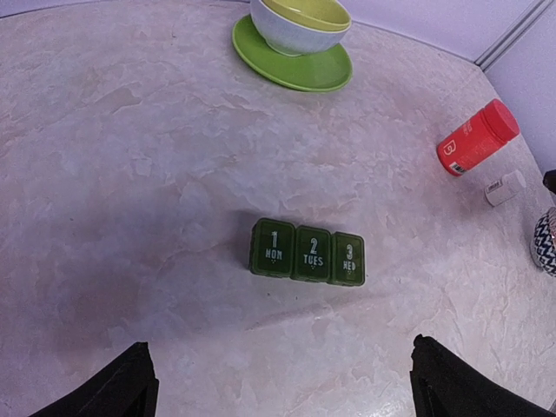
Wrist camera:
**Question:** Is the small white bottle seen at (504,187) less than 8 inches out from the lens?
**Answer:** No

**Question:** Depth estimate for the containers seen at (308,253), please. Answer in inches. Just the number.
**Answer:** 8.5

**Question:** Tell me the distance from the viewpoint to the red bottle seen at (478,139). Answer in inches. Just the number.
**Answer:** 11.9

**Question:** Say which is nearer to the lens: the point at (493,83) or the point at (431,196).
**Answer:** point at (431,196)

